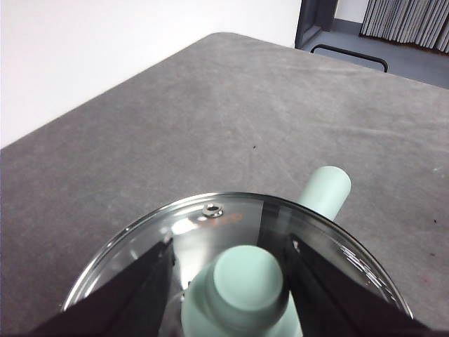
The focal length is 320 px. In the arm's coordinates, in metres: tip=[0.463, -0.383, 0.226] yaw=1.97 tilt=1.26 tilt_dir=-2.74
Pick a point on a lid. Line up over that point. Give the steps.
Lid: at (209, 224)
Going straight down, the gripper lands at: (232, 246)
Offset right in the image: about -0.013 m
Offset up in the image: about 0.048 m
Image right, in the arm's axes = (cos(yaw), sin(yaw)) = (cos(1.97), sin(1.97)) = (-0.389, 0.921)
Image up, in the arm's axes = (-sin(yaw), cos(yaw)) = (-0.921, -0.389)
Move = offset right * image right + offset up * image up = -0.013 * (-0.389, 0.921) + 0.048 * (-0.921, -0.389) = (-0.039, -0.031) m
Goal = tip + move = (0.463, -0.383) + (-0.039, -0.031) = (0.424, -0.414) m
Distance to move = sqrt((-0.039)^2 + (-0.031)^2) = 0.050 m
Lined up already (within 0.02 m)? 0.050 >= 0.02, so no
